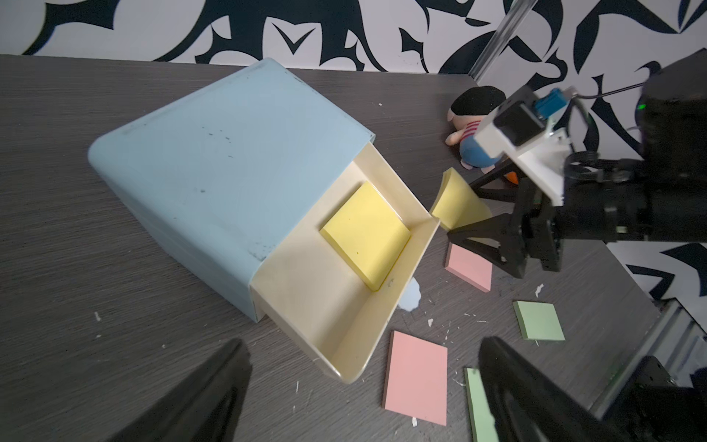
Seen from the camera, the open tray seen at (x=356, y=336) lies at a depth of 20 cm.
In the comparison between the spot at pixel (x=379, y=369) and the spot at pixel (x=139, y=160), the closer to the camera is the spot at pixel (x=139, y=160).
The z-distance from the camera to the spot at pixel (x=266, y=119) is 20 cm.
From the viewpoint of this photo, the spot at pixel (x=535, y=407) is 7 cm away.
The scene depth at the spot at pixel (x=150, y=73) is 40 cm.
In this image, the depth of the spot at pixel (x=199, y=332) is roughly 26 cm.
The distance of the open tray seen at (x=356, y=336) from the spot at pixel (x=379, y=369) is about 13 cm.
